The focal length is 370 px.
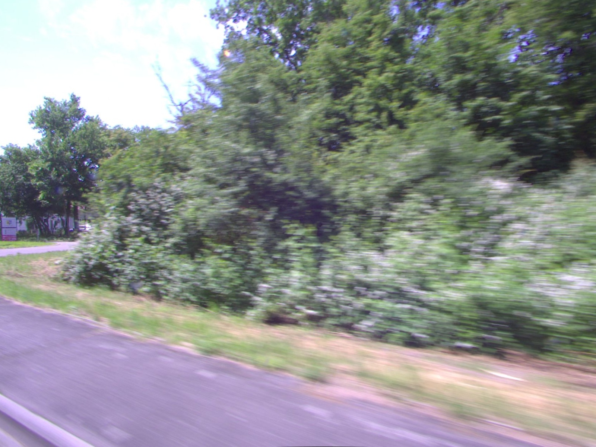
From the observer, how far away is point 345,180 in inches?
367

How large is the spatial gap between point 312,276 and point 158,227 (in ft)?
20.1

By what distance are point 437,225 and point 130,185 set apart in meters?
9.54

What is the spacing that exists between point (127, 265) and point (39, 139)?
1615 inches

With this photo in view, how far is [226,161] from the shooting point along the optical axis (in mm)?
10609

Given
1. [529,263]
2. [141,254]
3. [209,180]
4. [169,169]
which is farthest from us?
[169,169]

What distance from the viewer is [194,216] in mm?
10049

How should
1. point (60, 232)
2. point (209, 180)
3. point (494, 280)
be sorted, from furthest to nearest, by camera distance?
point (60, 232) → point (209, 180) → point (494, 280)

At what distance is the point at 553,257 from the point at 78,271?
40.4 feet

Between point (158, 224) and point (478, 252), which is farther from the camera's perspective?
point (158, 224)

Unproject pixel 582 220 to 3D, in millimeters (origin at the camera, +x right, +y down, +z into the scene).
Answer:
(5343, -59, 6541)

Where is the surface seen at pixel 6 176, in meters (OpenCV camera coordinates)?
(-31.36, -4.91, 41.59)

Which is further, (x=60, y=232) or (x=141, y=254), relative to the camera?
(x=60, y=232)

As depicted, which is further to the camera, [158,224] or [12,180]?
[12,180]

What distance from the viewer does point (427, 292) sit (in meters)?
6.39

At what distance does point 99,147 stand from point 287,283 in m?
42.6

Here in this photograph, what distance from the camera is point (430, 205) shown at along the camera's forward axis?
8.10m

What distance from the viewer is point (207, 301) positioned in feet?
29.3

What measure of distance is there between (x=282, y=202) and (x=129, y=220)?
4920 millimetres

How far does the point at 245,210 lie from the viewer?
33.3ft

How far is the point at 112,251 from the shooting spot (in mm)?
11244

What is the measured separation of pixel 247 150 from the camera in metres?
9.37

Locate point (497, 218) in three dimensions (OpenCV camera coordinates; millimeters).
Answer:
(4111, -97, 7289)
